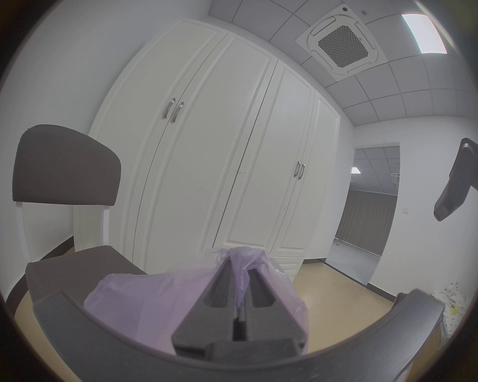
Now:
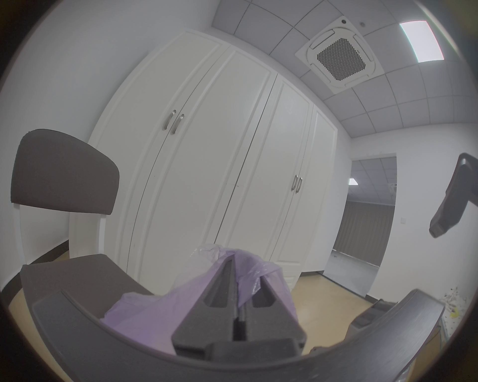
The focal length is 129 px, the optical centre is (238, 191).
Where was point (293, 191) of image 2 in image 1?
[296, 177]
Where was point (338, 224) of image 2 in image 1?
[341, 212]
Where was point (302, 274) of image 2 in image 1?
[304, 261]
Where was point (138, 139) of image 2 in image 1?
[139, 129]
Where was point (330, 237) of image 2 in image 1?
[332, 225]
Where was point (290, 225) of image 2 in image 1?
[293, 212]
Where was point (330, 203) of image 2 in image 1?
[332, 191]
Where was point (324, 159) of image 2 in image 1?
[327, 146]
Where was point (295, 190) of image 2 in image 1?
[297, 177]
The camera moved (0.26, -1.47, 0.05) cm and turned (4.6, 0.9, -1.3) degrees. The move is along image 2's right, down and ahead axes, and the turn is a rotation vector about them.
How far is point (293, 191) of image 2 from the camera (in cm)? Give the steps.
Same point in image 1: (296, 177)
Lens distortion: small
Without the rotation = (296, 177) rotated by (-4.6, -0.9, 1.3) degrees = (293, 189)
Shift in y = 189 - 191 = -2 px, too small to triangulate
Depth ~ 80.3 cm
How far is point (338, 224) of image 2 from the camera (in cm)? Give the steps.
Same point in image 1: (341, 212)
Lens distortion: too large to triangulate
Depth ~ 199.9 cm
